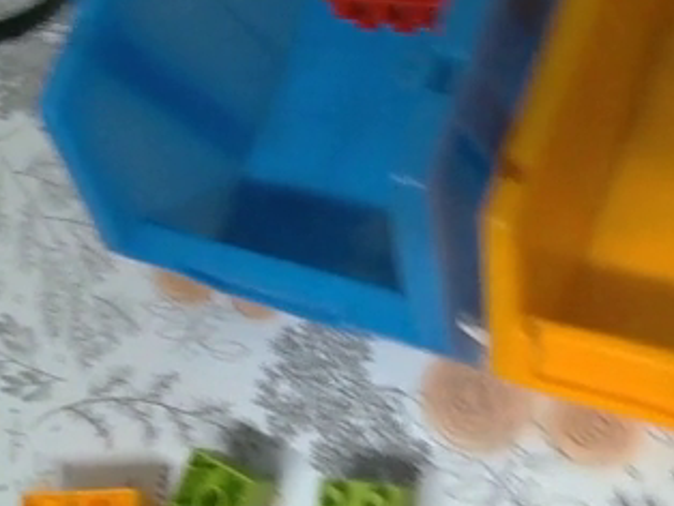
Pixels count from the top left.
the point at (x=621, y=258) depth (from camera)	298 millimeters
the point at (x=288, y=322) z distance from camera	352 millimeters
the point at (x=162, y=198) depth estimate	339 millimeters
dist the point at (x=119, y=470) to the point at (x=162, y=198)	126 millimeters
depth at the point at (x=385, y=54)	365 millimeters
